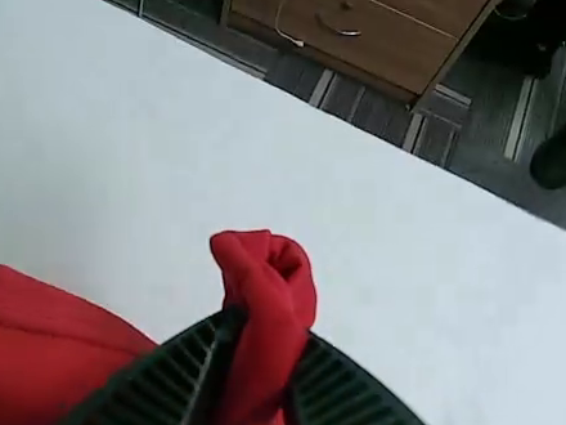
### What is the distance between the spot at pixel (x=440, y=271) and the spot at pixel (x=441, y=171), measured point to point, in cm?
8.0 cm

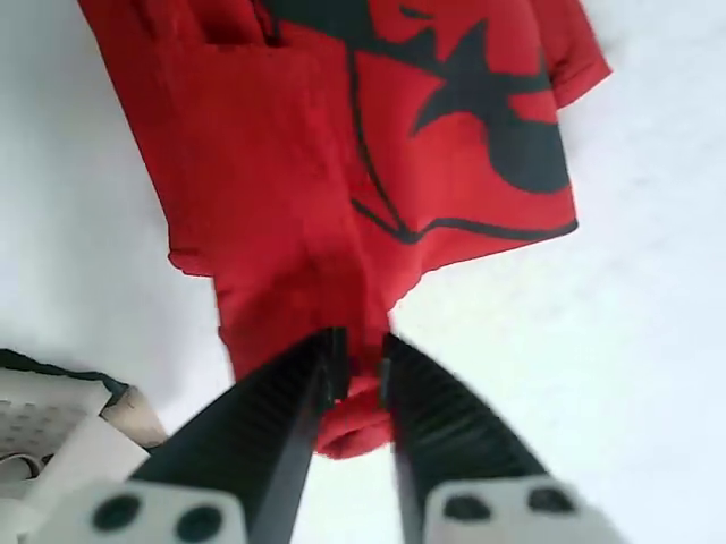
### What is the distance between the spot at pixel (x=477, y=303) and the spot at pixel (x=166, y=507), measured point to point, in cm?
15.5 cm

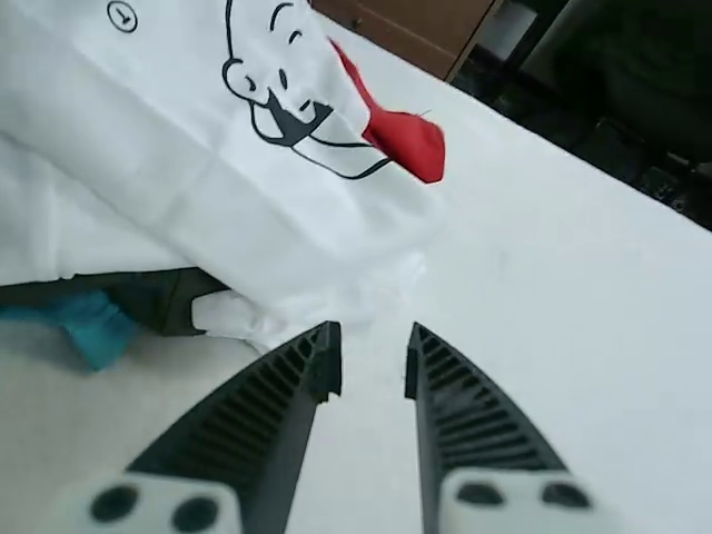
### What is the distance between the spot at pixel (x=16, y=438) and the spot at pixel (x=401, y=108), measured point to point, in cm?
32.3 cm

